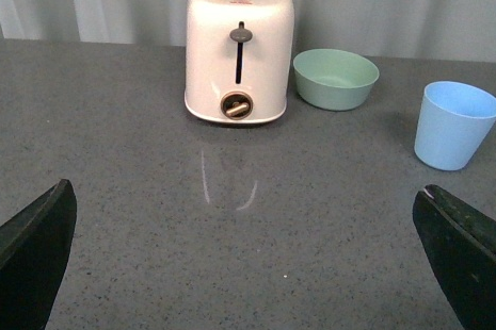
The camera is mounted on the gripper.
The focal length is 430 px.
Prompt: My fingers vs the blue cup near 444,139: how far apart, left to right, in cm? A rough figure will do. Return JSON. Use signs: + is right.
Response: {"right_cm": 26}

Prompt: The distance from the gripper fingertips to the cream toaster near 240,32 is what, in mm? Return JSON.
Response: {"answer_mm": 376}

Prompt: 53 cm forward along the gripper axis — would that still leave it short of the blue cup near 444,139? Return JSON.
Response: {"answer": false}

